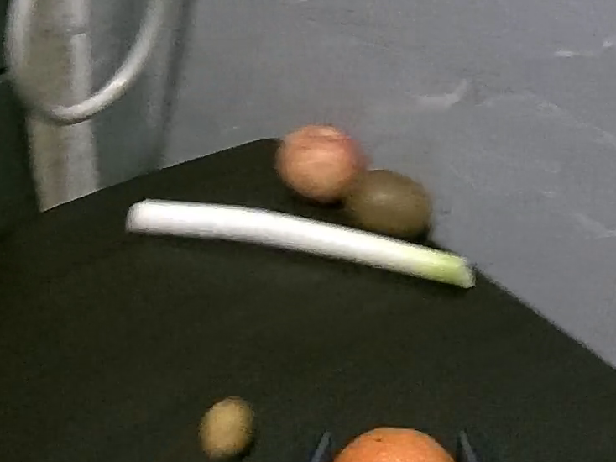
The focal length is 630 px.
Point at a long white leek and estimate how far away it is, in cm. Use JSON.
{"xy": [296, 231], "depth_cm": 43.2}
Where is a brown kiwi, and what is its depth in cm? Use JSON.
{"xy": [388, 202], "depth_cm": 45.1}
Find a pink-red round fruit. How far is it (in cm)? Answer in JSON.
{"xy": [319, 160], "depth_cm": 47.1}
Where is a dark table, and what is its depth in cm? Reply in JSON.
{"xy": [11, 366], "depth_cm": 31.5}
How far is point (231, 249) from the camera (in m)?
0.435
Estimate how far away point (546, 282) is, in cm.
44.0
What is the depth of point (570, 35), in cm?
35.3
